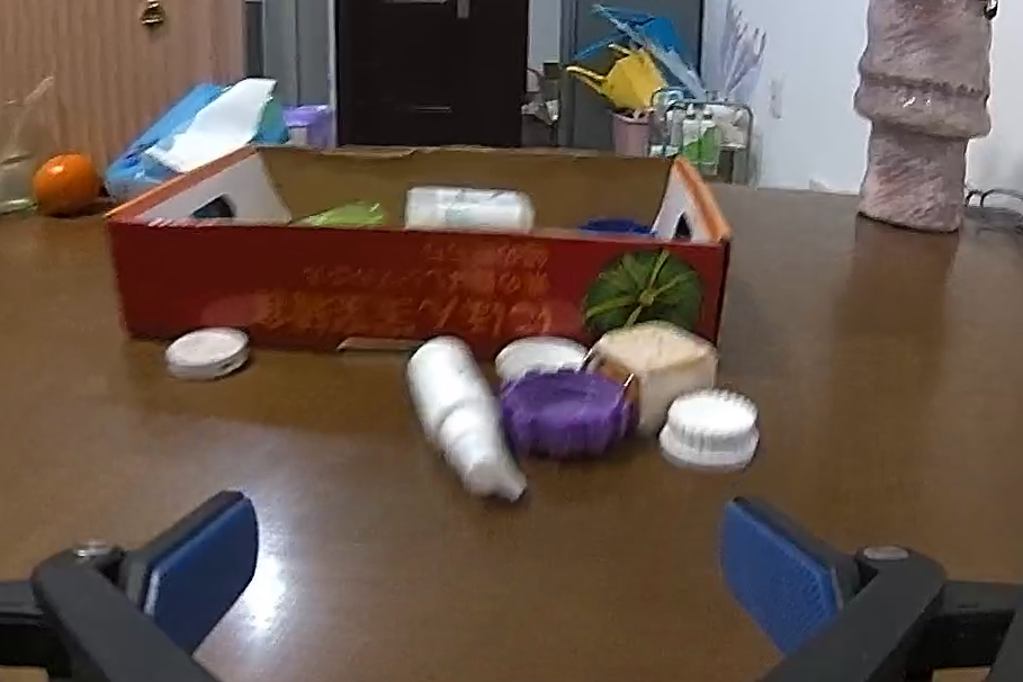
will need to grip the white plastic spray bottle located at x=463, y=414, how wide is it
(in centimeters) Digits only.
3.0
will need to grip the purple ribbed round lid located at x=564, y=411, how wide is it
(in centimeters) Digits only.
5.6
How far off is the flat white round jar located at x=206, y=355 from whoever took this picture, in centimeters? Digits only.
40.9
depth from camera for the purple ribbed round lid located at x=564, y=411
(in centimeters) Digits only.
33.6
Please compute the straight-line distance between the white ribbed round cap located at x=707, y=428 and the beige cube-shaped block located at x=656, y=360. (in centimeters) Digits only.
4.0
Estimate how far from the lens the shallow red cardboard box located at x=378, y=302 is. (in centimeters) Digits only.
42.1
